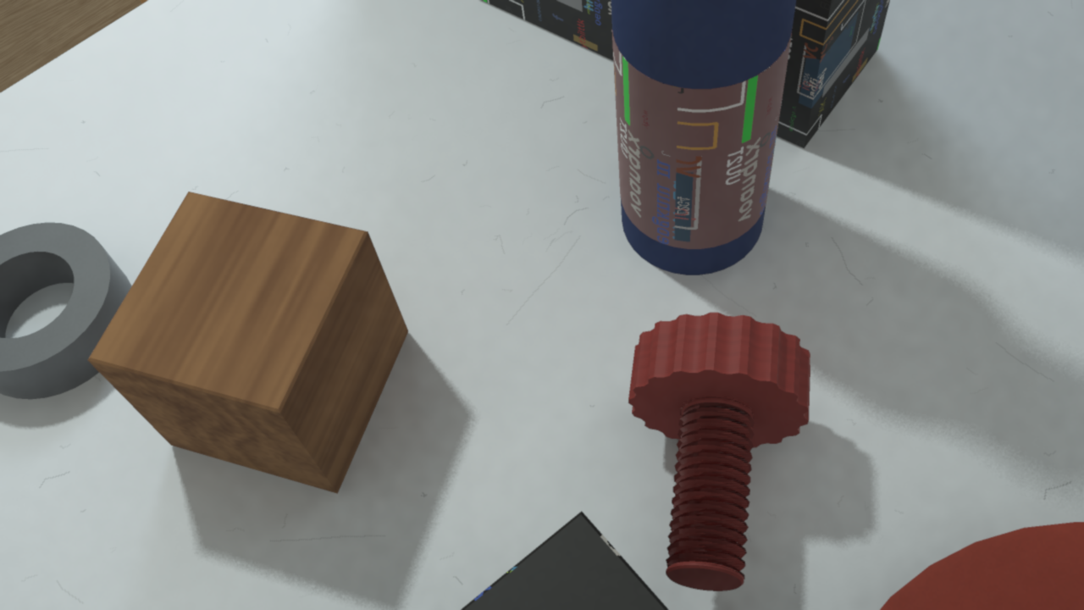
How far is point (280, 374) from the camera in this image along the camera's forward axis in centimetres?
26.4

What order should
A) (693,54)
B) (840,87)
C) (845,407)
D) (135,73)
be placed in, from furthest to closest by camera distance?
(135,73) > (840,87) > (845,407) > (693,54)

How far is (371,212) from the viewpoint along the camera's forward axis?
35.9 centimetres

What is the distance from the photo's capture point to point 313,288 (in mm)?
277

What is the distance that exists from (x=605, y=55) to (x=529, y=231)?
8.0 cm

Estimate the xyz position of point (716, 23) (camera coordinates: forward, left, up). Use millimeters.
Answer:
(245, -41, 65)

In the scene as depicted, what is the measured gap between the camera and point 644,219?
0.320m

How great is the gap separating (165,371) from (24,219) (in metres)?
0.143

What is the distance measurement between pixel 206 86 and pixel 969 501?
11.76 inches

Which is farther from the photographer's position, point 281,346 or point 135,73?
point 135,73

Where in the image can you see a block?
(257, 339)

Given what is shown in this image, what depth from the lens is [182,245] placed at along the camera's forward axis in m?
0.288

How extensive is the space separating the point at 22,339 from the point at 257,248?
93 millimetres

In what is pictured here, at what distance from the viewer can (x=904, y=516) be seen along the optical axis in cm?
28.8

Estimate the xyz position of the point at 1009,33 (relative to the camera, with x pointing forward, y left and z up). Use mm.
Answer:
(374, -165, 96)

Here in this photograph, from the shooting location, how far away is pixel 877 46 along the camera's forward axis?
0.372 m

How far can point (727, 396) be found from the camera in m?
0.274

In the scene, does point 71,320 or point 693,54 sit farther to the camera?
point 71,320
